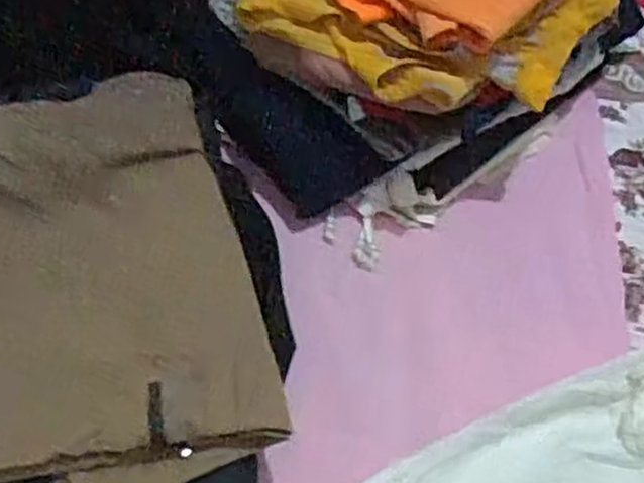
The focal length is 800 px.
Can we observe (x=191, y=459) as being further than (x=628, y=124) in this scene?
No

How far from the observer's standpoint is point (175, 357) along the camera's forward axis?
516mm

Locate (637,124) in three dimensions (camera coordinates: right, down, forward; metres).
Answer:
(0.297, -0.110, 0.751)

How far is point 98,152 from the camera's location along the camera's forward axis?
574 mm

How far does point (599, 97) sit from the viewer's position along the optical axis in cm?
76.2

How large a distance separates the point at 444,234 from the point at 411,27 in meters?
0.179

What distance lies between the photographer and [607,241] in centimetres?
69.3

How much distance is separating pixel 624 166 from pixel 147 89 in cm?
42.2

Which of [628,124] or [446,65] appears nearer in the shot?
[446,65]

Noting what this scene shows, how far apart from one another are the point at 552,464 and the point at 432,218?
223mm

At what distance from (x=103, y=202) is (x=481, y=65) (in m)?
0.288

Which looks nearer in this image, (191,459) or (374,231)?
(191,459)

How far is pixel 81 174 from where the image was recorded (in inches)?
22.49

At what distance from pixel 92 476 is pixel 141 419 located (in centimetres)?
4.4

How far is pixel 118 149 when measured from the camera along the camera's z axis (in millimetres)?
575

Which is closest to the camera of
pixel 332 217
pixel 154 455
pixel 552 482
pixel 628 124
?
pixel 154 455

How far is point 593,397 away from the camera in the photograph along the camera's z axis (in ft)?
1.865

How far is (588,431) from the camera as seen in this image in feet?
1.835

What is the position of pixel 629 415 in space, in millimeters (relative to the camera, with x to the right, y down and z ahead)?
(218, 124, 563)

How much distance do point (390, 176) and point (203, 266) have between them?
0.183m

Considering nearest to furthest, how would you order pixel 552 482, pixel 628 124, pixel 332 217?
1. pixel 552 482
2. pixel 332 217
3. pixel 628 124

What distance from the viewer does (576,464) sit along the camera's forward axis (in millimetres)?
547

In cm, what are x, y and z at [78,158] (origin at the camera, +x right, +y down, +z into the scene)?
(-17.2, -5.8, 57.2)
